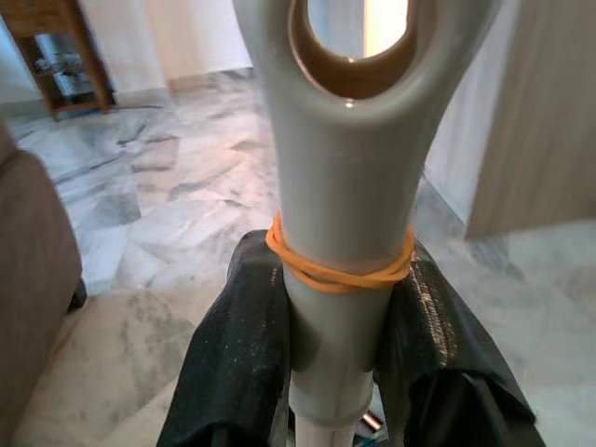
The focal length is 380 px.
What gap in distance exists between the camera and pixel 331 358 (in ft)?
0.247

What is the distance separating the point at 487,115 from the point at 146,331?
3.402 feet

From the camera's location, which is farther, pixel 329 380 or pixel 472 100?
pixel 472 100

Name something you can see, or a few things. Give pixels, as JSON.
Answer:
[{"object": "orange rubber band", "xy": [335, 275]}, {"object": "broom handle", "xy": [345, 177]}]

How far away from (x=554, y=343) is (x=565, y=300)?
0.147 meters

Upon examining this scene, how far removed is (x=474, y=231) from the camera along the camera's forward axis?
1.164 meters

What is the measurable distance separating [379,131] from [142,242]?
53.46 inches

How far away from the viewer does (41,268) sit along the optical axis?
0.858 meters

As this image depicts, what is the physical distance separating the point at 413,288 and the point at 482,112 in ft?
3.392

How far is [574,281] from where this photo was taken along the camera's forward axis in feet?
3.326

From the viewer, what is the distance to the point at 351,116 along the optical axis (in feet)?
0.232

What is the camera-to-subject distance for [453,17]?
0.062 meters

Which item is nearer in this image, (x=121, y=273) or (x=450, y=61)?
(x=450, y=61)

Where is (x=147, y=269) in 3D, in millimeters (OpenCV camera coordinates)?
(-484, 151, 1193)

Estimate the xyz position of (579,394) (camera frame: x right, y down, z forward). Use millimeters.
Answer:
(589, 367, 804)

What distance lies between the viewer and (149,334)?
0.989 m

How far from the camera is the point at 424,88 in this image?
0.071 m

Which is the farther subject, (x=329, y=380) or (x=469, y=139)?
(x=469, y=139)
